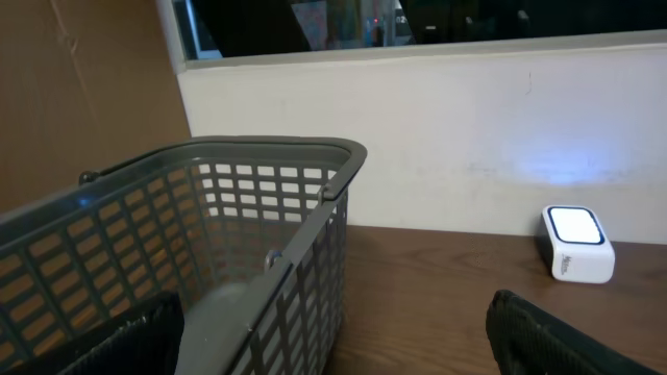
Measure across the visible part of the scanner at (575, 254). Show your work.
Real size ≈ 13.6 cm
Edge pixels: (575, 206), (575, 281)
Size in the image = 281 − 206 = 75 px
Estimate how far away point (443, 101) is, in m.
0.632
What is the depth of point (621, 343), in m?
0.451
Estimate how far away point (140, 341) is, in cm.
7.7
